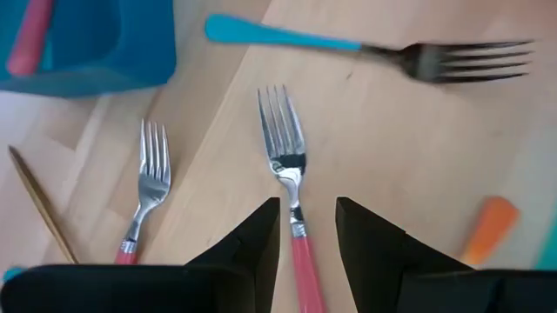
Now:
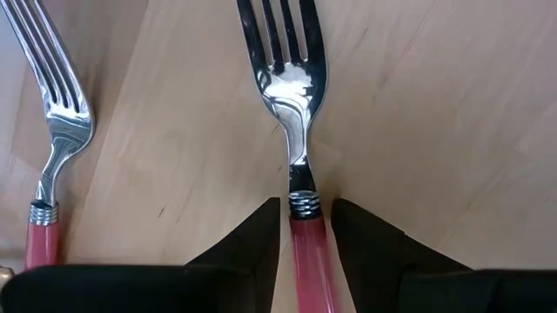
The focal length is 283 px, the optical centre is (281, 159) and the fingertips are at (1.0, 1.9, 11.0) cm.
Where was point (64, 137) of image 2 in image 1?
[150, 194]
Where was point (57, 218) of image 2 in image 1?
[135, 249]
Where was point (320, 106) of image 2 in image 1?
[304, 173]
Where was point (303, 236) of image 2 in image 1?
[299, 249]
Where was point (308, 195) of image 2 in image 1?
[302, 223]
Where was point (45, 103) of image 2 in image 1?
[141, 172]
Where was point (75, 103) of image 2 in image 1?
[161, 171]
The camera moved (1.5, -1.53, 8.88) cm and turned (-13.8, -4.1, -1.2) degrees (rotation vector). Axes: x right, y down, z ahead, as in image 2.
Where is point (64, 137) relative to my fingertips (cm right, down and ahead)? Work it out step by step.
In image 1: (150, 194)
Lens distortion: small
Corrected for the turn = (150, 194) rotated by (13.8, 4.1, 1.2) degrees = (174, 123)
Shift in x = 174 - 64 = 110 px
Pixels from centre = 174 - 281 = -107 px
Depth = (focal length × move right - pixels from centre × move ahead) / shift = (283 × 1.5 - (-107) × 8.88) / 110 = (424.5 - (-950.16)) / 110 = 1374.66 / 110 = 12.5 cm
Right of the camera = (x - centre x) × depth / focal length = (64 - 281) × 12.5 / 283 = -9.6 cm
Down from the camera = (y - centre y) × depth / focal length = (137 - 159) × 12.5 / 283 = -1.0 cm
From the fingertips = (right, down, depth) - fingertips = (-9.6, -1.0, 12.5) - (1.0, 1.9, 11.0) = (-10.6, -2.9, 1.5) cm
Would closing now pinch that exact spot? no
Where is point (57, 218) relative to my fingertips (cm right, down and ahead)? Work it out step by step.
In image 1: (135, 249)
Lens distortion: small
Corrected for the turn = (135, 249) rotated by (13.8, 4.1, 1.2) degrees = (164, 174)
Shift in x = 164 - 57 = 107 px
Pixels from centre = 164 - 281 = -117 px
Depth = (focal length × move right - pixels from centre × move ahead) / shift = (283 × 1.5 - (-117) × 8.88) / 107 = (424.5 - (-1038.96)) / 107 = 1463.46 / 107 = 13.7 cm
Right of the camera ≈ -11.1 cm
Down from the camera ≈ 2.9 cm
From the fingertips = (right, down, depth) - fingertips = (-11.1, 2.9, 13.7) - (1.0, 1.9, 11.0) = (-12.1, 1.0, 2.7) cm
Would closing now pinch that exact spot? no
